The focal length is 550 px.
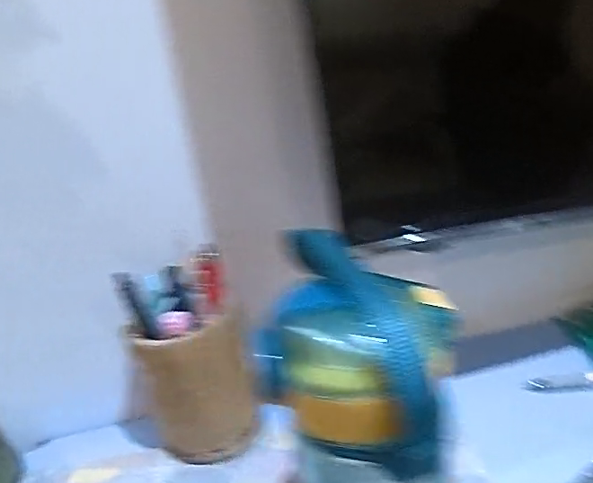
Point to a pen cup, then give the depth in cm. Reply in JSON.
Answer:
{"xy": [195, 384], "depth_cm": 38.9}

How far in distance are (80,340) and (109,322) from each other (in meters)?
0.03

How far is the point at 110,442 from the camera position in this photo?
467 millimetres

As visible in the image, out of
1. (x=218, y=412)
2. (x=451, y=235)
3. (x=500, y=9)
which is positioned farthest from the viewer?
(x=218, y=412)

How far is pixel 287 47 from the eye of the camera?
0.40 m

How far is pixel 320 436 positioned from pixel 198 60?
31.2 centimetres

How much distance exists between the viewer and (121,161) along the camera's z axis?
415mm

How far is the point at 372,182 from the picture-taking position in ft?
1.13

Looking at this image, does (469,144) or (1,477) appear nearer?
(469,144)

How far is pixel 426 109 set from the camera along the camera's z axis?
1.089 feet

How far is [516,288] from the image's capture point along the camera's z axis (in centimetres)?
50.9

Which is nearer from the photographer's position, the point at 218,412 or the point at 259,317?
the point at 218,412

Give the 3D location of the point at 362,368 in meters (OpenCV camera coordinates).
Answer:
(0.020, 0.037, 0.161)

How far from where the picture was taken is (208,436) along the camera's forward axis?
16.05 inches

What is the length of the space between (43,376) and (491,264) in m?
0.43

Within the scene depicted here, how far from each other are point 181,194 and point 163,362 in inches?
5.21

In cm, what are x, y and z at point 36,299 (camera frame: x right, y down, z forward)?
(-22.4, 4.1, 44.1)

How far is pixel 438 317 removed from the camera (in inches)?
7.07

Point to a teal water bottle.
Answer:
[360,448]
